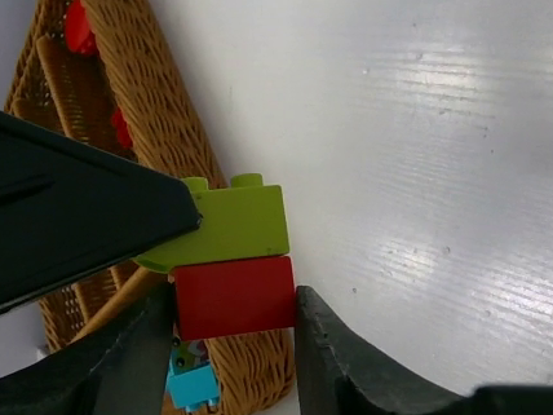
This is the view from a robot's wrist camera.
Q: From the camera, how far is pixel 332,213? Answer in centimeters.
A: 29.9cm
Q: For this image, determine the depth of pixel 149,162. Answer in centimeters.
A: 32.6cm
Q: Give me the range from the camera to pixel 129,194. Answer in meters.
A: 0.121m
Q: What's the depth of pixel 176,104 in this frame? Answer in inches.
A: 15.0in
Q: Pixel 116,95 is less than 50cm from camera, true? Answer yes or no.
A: yes
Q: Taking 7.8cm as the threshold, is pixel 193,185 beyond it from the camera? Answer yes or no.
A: yes
